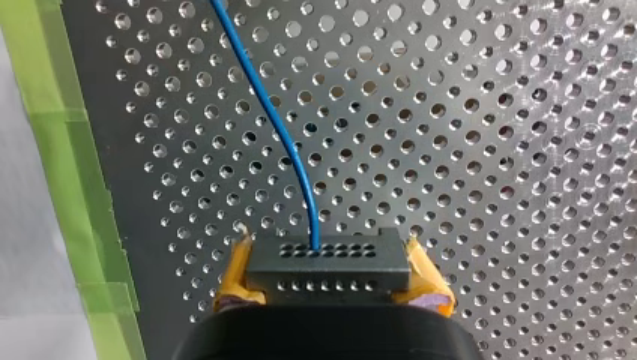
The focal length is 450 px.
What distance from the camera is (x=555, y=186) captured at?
0.969 ft

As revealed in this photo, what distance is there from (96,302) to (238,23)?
0.231m

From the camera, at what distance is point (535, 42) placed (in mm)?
265

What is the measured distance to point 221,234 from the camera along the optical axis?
318mm

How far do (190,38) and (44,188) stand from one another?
0.491ft

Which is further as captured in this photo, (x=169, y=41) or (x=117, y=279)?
(x=117, y=279)

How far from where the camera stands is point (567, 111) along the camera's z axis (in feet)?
0.913

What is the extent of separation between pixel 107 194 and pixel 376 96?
19.3cm

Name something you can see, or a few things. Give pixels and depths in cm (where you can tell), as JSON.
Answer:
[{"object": "dark grey rectangular connector", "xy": [331, 272]}, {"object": "silver perforated table", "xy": [489, 150], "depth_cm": 29.2}]

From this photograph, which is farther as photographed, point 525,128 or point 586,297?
point 586,297

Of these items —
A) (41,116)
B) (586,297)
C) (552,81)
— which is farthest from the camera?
(586,297)

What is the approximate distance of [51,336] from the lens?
360mm

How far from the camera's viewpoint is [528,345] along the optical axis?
0.339 metres

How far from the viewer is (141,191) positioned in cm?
30.9

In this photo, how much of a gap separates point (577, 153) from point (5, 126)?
0.373m

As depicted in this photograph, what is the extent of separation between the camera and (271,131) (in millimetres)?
290

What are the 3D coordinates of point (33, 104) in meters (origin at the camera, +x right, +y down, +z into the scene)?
(-0.184, -0.057, 0.292)

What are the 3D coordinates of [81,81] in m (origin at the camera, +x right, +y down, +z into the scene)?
(-0.150, -0.070, 0.285)
